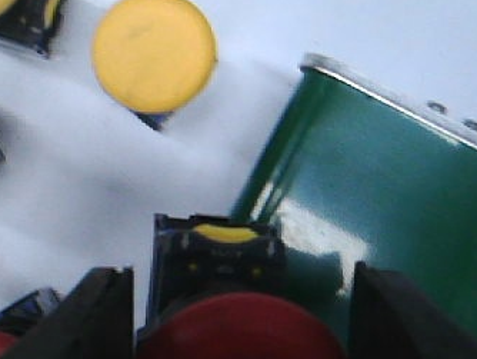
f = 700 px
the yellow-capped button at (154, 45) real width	0.038 m.
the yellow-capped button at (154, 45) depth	0.216 m.
